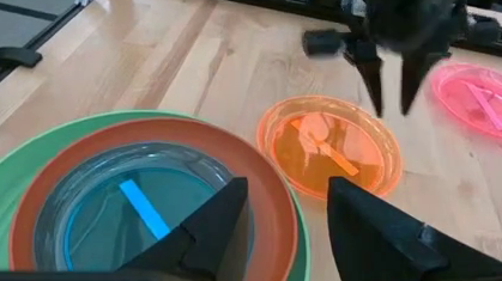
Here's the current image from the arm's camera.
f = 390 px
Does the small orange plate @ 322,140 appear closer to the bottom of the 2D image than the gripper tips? no
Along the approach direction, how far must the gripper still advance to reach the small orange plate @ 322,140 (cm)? 30.7 cm
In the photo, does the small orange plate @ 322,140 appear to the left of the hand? no
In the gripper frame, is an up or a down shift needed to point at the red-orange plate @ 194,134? down
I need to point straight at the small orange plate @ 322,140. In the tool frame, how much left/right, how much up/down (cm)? right by 7.2 cm, then down by 11.3 cm
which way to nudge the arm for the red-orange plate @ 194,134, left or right left
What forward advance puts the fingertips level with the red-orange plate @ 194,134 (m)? 0.223 m
